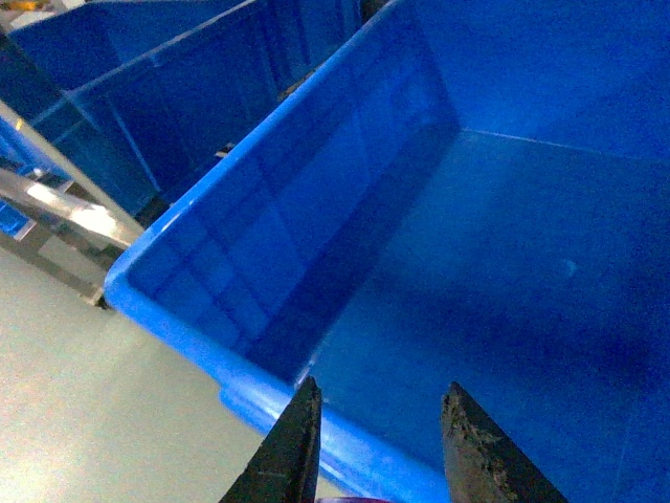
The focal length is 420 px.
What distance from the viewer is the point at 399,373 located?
13.63 inches

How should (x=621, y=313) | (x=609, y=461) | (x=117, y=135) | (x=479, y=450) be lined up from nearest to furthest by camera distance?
(x=479, y=450), (x=609, y=461), (x=621, y=313), (x=117, y=135)

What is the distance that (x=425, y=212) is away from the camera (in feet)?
1.449

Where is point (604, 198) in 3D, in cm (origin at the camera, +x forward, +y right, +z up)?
(41.8, 26.4, 6.3)

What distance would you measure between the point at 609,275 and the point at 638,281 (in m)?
0.022

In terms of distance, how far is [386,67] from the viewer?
45.4 centimetres

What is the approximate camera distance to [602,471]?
0.278m

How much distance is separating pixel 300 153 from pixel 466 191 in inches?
7.50

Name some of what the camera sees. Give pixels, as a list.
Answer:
- red block (356, 501)

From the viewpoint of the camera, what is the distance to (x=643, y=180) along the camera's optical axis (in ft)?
1.387

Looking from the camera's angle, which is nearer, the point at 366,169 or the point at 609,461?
the point at 609,461

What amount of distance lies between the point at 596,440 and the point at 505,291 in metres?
0.134

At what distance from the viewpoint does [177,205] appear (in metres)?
0.275

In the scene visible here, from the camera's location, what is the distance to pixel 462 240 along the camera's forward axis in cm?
41.8

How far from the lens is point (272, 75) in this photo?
693mm

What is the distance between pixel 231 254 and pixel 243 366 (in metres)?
0.136

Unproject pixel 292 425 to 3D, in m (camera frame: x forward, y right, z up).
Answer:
(0.080, -0.009, -0.032)

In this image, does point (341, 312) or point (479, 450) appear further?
point (341, 312)
